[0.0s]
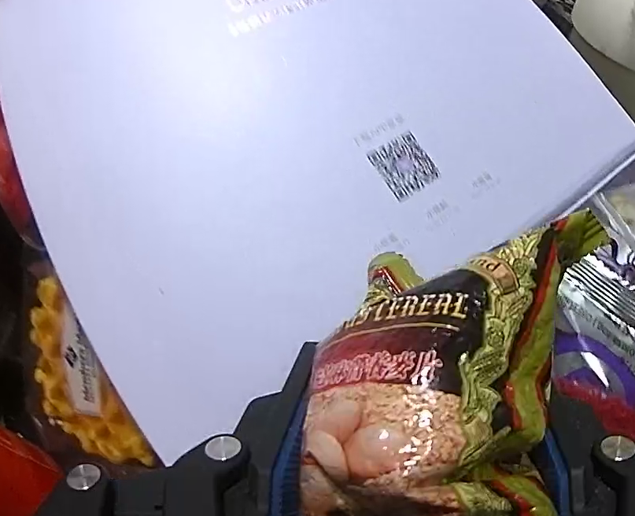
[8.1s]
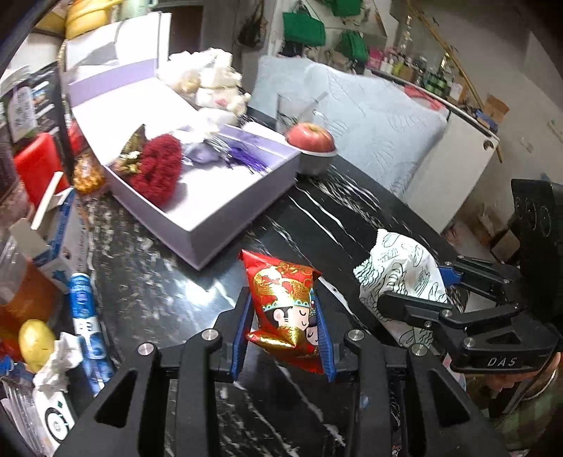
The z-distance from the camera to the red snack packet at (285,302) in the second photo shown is 9.8 cm.
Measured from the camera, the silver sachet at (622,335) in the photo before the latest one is 12.6 cm away.
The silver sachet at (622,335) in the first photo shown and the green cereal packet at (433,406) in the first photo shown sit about 9.5 cm from each other.
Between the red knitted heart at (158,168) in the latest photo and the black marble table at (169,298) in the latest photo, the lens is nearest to the black marble table.
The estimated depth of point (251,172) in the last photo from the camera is 34.8 cm.
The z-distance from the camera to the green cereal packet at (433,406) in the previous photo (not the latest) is 6.9 cm.
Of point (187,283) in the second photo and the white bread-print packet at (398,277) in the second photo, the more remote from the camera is point (187,283) in the second photo.
